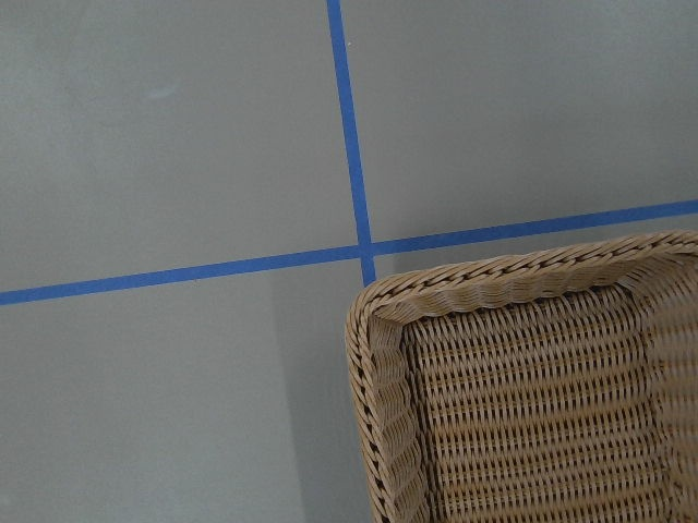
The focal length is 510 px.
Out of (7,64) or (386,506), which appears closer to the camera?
(386,506)

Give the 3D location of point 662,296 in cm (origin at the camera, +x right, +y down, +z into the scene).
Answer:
(21.4, 2.3, 34.5)

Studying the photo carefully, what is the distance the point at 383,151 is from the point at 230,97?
0.13 meters

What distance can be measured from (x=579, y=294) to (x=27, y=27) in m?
0.48

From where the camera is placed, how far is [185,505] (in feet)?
1.28

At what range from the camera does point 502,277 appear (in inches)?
12.44

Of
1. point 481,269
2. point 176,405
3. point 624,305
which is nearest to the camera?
point 481,269

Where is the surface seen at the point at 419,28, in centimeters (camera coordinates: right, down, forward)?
(5.4, -18.2, 39.1)

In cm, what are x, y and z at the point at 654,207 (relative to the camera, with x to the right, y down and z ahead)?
(23.0, -4.2, 38.0)

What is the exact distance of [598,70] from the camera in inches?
15.13

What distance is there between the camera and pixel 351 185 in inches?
15.38

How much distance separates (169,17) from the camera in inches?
15.74

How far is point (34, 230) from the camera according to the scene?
40.1 cm

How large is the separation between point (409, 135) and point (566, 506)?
29.4 cm

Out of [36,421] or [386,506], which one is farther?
[36,421]

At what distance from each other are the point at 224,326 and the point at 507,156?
9.99 inches

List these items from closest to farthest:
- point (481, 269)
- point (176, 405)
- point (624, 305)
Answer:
point (481, 269) → point (624, 305) → point (176, 405)

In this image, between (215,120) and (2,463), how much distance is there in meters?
0.32

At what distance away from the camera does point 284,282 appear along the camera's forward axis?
1.282ft

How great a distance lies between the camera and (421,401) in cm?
37.0

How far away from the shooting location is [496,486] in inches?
14.33

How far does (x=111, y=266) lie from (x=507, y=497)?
0.34 meters
